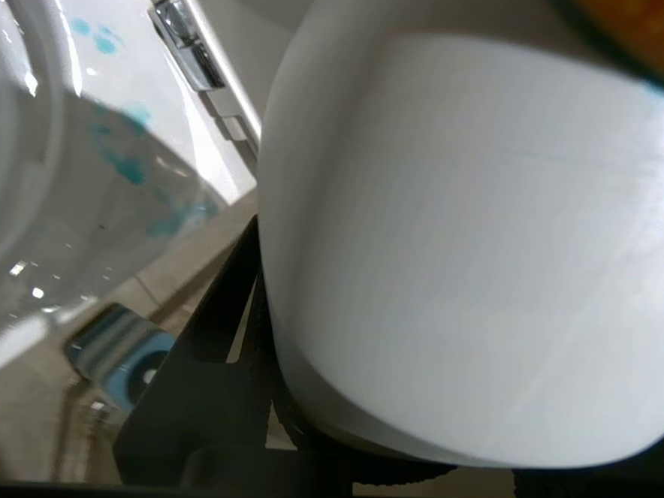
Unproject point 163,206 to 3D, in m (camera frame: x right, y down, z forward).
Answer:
(-0.120, -0.030, 0.345)

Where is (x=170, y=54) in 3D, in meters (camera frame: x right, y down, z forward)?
(-0.107, -0.130, 0.323)

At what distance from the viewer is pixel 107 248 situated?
0.325m

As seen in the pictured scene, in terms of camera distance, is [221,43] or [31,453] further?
[31,453]

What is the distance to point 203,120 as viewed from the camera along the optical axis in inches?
13.76

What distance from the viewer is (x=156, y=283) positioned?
817 mm

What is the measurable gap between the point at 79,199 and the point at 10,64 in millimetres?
103

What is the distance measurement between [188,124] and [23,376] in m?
0.563

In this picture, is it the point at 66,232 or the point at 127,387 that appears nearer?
the point at 66,232

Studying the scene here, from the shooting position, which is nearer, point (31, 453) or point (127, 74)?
point (127, 74)

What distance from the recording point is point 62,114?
11.71 inches

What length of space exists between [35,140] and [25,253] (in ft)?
0.268

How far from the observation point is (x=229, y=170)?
37.5 cm

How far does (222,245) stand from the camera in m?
0.906

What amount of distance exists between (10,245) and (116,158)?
81 mm

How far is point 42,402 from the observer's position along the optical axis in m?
0.720

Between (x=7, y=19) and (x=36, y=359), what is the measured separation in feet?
1.820

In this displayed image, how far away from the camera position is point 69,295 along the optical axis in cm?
31.4

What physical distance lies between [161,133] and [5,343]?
16.4 cm

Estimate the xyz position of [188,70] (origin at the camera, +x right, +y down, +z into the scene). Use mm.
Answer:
(-96, -120, 327)

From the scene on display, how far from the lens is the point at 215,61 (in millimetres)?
307
